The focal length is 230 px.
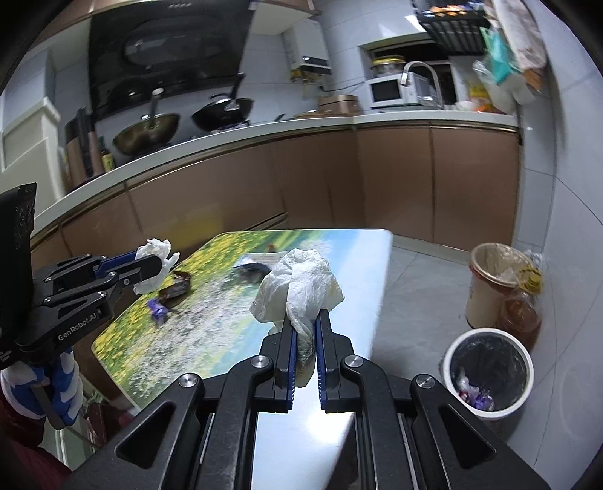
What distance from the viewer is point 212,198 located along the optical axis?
0.74 metres

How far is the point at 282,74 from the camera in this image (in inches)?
52.17

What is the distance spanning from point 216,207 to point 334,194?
0.64 m

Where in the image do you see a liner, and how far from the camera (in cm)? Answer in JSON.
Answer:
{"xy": [495, 261], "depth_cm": 69.7}

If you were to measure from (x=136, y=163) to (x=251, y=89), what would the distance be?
1.11 meters

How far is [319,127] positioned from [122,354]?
3.721 ft

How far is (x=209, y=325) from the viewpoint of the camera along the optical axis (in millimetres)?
379

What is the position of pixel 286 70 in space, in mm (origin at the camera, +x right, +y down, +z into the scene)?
(-146, -1406, 1330)

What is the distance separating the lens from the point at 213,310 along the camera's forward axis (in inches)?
16.41

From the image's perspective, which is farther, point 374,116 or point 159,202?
point 374,116

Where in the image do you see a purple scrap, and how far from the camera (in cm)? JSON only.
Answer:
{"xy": [156, 307], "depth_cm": 40.2}

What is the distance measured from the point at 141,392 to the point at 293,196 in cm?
90.4

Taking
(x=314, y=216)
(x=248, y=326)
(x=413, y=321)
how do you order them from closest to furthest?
(x=248, y=326)
(x=413, y=321)
(x=314, y=216)

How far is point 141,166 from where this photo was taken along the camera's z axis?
1.746ft

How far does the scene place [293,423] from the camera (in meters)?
0.21

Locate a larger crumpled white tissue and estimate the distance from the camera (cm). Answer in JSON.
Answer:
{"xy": [297, 283], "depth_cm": 12.1}

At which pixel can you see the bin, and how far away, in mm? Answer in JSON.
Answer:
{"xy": [488, 371], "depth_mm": 429}

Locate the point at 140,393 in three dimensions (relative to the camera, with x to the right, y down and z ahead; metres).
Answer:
(-0.260, 0.214, 0.247)

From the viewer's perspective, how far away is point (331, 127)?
104.4 centimetres

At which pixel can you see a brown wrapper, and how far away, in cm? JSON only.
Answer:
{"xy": [175, 284], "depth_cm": 45.0}

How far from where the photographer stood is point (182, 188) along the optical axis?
2.156 feet

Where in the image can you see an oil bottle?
(521,308)

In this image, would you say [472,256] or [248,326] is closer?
[248,326]
